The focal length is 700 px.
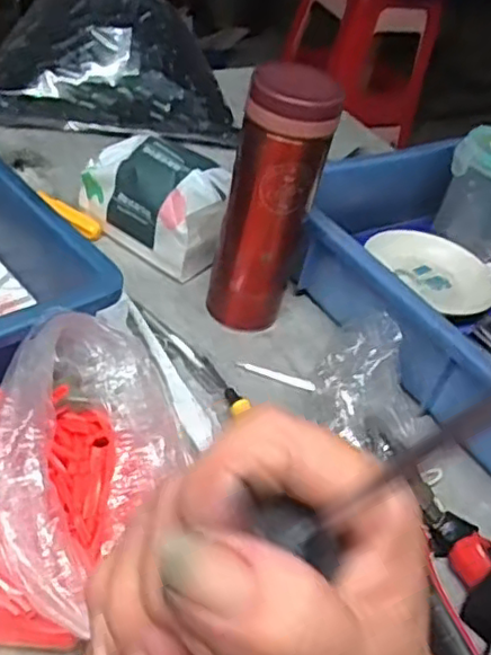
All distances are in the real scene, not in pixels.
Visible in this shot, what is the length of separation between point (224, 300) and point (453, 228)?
264mm

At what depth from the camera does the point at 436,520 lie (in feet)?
1.419

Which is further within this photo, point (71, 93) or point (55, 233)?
point (71, 93)

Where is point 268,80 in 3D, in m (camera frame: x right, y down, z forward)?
(0.013, -0.149, 0.441)

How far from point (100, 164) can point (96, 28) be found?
19.0cm

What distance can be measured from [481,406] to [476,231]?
26.5cm

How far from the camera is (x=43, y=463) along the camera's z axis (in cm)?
33.0

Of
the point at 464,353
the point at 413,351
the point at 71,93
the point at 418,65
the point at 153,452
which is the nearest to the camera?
the point at 153,452

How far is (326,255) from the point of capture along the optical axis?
1.876 feet

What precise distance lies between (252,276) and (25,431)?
0.824 ft

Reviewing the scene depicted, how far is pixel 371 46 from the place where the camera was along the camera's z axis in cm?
225.8

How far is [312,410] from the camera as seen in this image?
0.507 metres

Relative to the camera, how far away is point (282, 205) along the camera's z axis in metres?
0.491

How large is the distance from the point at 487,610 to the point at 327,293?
0.383 metres

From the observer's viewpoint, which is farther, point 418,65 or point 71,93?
point 418,65

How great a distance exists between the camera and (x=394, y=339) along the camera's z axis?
20.85 inches

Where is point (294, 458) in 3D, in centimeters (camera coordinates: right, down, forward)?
(1.0, 2.8, 14.6)

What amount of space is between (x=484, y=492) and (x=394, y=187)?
1.175ft

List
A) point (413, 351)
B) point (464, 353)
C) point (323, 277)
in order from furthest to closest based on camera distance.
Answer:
point (323, 277)
point (413, 351)
point (464, 353)

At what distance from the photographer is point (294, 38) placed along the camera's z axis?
2444 mm

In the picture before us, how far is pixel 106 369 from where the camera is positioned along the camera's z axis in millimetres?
402

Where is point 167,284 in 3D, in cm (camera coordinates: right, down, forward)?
(-6.6, -3.5, 58.5)

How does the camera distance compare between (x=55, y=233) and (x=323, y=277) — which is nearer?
(x=55, y=233)
